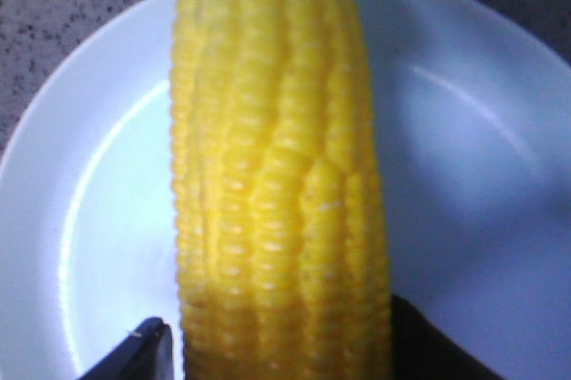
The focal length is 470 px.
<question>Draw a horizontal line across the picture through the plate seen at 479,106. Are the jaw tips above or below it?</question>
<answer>Below.</answer>
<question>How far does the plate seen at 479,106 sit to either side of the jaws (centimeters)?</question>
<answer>right by 4.8</answer>
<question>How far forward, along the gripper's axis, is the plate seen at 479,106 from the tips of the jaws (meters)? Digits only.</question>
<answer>0.022</answer>
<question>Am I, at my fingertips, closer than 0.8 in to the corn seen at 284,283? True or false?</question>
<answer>False.</answer>
